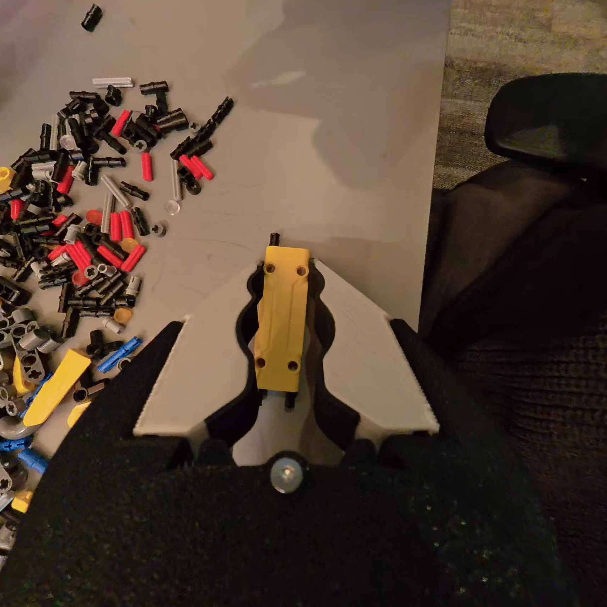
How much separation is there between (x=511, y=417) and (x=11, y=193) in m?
0.291

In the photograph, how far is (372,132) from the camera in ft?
0.543

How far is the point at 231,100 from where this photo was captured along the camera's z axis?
16.0 cm

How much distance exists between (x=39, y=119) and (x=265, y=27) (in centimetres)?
14.9

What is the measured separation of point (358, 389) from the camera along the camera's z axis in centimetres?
7.4

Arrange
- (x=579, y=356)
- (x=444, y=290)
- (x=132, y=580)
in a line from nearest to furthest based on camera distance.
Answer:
(x=132, y=580)
(x=579, y=356)
(x=444, y=290)

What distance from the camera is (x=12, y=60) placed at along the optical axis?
163 millimetres

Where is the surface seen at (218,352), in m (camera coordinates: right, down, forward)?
(-0.025, 0.014, 0.082)

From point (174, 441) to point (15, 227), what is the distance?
6.81 inches

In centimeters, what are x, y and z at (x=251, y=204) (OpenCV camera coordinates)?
(-3.0, -5.6, 15.9)

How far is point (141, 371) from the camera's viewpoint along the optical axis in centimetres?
7.5

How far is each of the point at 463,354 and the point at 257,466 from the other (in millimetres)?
180

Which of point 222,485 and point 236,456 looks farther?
point 236,456

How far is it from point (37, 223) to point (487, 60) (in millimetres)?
1398

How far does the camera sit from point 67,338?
0.144 meters

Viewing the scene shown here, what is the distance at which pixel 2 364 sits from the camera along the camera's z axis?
0.446 ft

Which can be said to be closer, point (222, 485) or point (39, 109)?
point (222, 485)

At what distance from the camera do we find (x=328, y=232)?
158 mm

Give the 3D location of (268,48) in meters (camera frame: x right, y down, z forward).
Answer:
(-0.022, -0.157, 0.169)

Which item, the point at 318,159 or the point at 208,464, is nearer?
the point at 208,464

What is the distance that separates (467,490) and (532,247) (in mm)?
229

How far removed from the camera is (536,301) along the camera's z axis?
177 mm

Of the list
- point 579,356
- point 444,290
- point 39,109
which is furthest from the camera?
point 444,290
